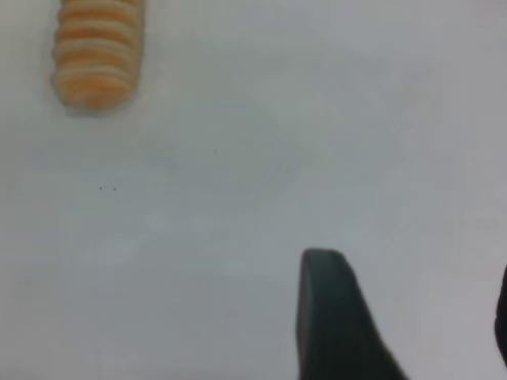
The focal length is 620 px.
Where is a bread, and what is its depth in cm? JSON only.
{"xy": [101, 24], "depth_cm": 45.2}
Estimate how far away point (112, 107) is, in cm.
47.3
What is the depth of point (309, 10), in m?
0.52
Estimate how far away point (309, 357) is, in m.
0.09
